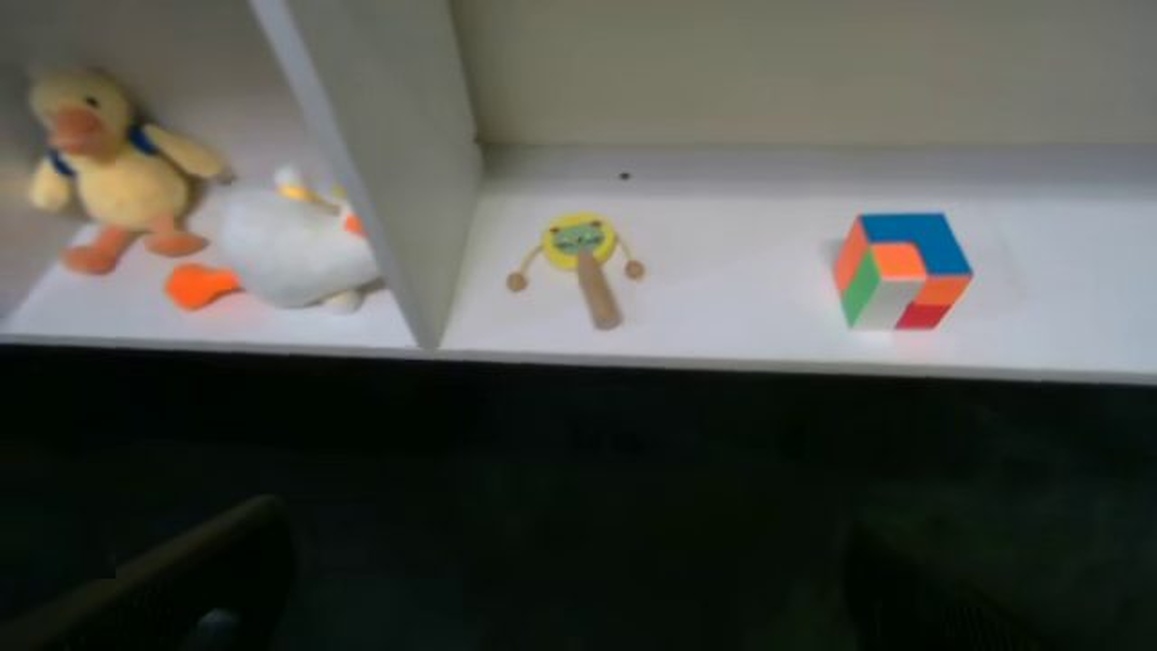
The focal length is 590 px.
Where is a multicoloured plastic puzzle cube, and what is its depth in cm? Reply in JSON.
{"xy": [901, 264], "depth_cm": 32.4}
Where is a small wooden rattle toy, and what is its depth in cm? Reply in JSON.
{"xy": [581, 237], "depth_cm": 40.7}
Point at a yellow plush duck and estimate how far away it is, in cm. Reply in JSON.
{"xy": [114, 154], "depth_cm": 40.1}
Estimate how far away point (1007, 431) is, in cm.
41.6
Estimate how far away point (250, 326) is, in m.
0.389
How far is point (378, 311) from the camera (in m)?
0.389
